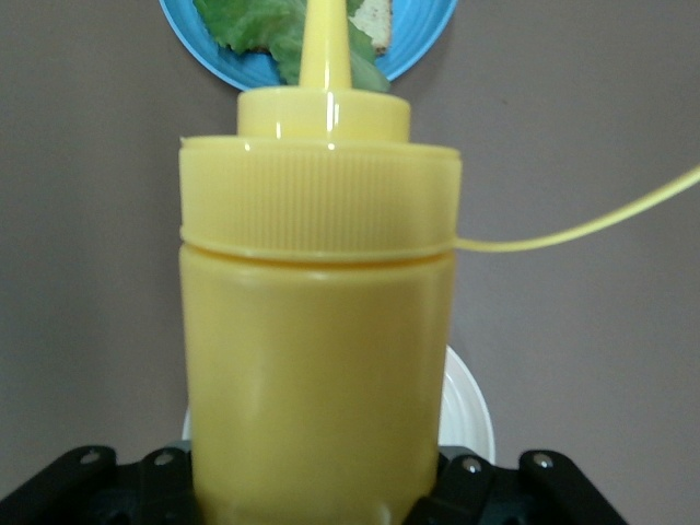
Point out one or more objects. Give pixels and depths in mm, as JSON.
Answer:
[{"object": "blue plate", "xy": [428, 33], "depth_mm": 267}, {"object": "bottle", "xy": [318, 327], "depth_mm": 67}]

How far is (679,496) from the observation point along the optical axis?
29.6 centimetres

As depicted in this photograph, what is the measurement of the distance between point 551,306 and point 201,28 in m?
0.300

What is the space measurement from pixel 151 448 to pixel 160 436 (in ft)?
0.035

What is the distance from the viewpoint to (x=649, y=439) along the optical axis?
295mm

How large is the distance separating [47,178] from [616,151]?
39.4 cm

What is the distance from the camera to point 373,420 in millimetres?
75

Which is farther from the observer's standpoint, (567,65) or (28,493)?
(567,65)

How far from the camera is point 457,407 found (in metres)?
0.281

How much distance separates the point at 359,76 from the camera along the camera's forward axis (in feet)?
0.772

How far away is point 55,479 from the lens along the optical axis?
9.0 cm

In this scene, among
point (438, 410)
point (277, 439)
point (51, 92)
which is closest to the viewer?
point (277, 439)

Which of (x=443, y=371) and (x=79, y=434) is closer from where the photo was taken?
(x=443, y=371)

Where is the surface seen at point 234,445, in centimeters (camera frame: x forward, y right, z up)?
(7.6, -2.1, -3.3)

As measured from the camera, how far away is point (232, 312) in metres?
0.069

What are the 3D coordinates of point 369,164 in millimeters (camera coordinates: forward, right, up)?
(63, 2, 15)

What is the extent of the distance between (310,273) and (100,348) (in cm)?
28.8

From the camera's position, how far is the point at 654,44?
289 millimetres
